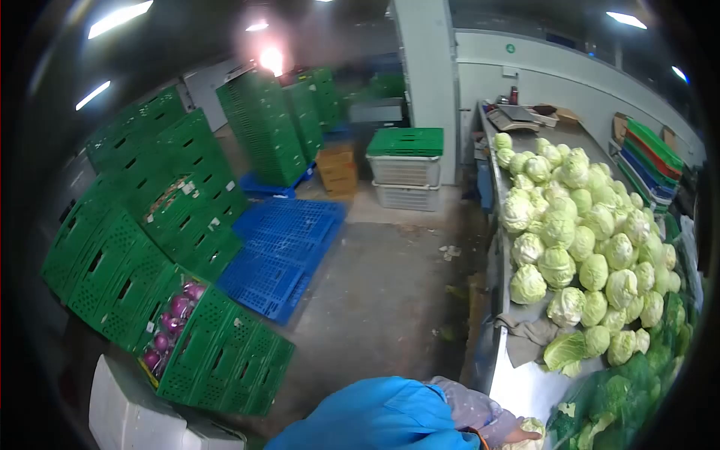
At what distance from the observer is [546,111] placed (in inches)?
54.00

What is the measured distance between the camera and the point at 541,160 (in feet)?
2.407

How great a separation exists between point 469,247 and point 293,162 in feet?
6.832

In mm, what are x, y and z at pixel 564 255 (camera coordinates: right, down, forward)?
(558, 98, 448)

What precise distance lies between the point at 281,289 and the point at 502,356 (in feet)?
5.106

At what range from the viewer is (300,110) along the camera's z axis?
2.485 meters

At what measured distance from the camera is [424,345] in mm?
1228

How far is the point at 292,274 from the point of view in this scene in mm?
1725

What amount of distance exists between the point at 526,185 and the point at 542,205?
20.3 cm

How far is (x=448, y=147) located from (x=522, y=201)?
1350mm

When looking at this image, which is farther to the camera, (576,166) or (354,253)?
(354,253)

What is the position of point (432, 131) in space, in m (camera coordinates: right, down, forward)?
(0.605, -0.762, 1.822)

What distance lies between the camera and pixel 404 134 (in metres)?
1.889

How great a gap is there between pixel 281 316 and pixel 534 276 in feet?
5.046

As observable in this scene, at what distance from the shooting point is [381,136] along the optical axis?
6.154ft

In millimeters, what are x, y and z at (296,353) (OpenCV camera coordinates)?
(-446, 903, 1327)

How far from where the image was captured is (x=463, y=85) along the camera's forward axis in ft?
6.209

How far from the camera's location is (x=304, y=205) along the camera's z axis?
2339 millimetres

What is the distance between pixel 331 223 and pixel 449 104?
1.477 m
